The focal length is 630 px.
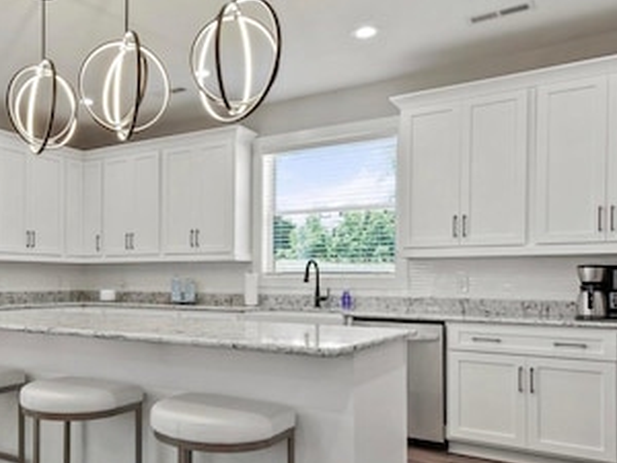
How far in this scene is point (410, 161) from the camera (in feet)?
15.6

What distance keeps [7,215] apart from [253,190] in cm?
224

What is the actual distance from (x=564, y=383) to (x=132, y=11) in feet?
11.0

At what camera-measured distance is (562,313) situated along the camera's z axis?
4.52 m

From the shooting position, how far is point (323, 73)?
4981 millimetres

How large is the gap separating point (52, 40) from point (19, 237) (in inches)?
83.2

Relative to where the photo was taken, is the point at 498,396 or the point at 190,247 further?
the point at 190,247

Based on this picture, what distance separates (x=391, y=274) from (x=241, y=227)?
4.33ft

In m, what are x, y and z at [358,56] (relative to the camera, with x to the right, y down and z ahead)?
(0.32, -1.23, 4.69)

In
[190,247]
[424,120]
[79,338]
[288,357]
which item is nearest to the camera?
[288,357]

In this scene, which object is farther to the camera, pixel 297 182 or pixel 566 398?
pixel 297 182

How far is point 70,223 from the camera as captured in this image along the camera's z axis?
5874 mm

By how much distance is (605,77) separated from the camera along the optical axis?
4.25 metres

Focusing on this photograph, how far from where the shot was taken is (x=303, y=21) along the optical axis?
402 cm

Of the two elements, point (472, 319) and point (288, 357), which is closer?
point (288, 357)

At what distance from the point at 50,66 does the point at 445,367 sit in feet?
9.92

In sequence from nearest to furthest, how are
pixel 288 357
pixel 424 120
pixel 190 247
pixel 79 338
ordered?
pixel 288 357
pixel 79 338
pixel 424 120
pixel 190 247

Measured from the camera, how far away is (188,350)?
256 cm

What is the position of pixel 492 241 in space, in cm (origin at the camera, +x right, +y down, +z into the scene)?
(116, 8, 448)

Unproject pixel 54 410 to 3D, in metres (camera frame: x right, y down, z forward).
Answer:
(-1.01, 0.72, 2.31)

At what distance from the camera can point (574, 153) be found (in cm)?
430

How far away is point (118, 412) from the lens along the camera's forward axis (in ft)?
8.02

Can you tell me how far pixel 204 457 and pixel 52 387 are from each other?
692mm
